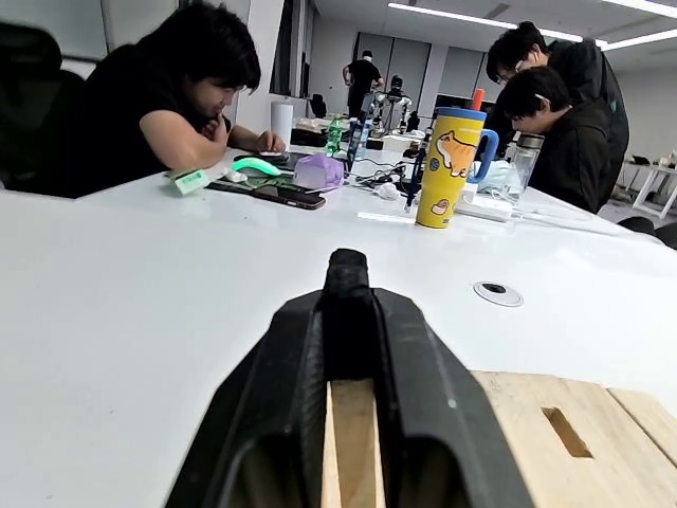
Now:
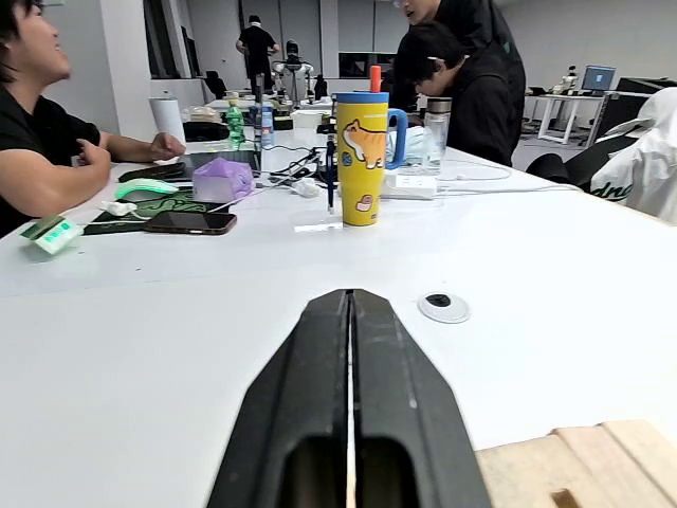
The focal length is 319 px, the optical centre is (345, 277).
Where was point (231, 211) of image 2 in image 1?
[321, 195]
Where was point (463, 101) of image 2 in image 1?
[559, 146]
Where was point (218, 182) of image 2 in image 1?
[315, 171]
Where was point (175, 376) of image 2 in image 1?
[267, 284]
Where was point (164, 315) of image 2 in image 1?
[262, 248]
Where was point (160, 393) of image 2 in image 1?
[255, 291]
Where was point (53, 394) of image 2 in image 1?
[180, 273]
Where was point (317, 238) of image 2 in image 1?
[391, 228]
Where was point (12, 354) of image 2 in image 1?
[152, 245]
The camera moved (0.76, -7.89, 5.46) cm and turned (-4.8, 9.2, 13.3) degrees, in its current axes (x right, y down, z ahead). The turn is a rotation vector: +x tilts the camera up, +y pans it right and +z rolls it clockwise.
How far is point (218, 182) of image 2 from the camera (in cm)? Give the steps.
Match in image 1: (315, 171)
Lens distortion: small
With the camera's turn undone = (315, 171) rotated by (4.8, -9.2, -13.3) degrees = (232, 153)
Shift in y = 153 - 182 = -29 px
Pixels from centre = 153 - 277 = -124 px
Depth = (focal length × move down - pixels from centre × move ahead) / shift = (319 × (-7.89) - (-124) × 5.46) / (-29) = (-2516.91 - (-677.04)) / (-29) = -1839.87 / (-29) = 63.4 cm
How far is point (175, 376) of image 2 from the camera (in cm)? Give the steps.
Match in image 1: (267, 284)
Lens distortion: small
With the camera's turn undone = (267, 284) rotated by (4.8, -9.2, -13.3) degrees = (211, 282)
Shift in y = 282 - 376 = -94 px
Pixels from centre = 282 - 277 = 5 px
Depth = (focal length × move down - pixels from centre × move ahead) / shift = (319 × (-7.89) - 5 × 5.46) / (-94) = (-2516.91 - 27.3) / (-94) = -2544.21 / (-94) = 27.1 cm
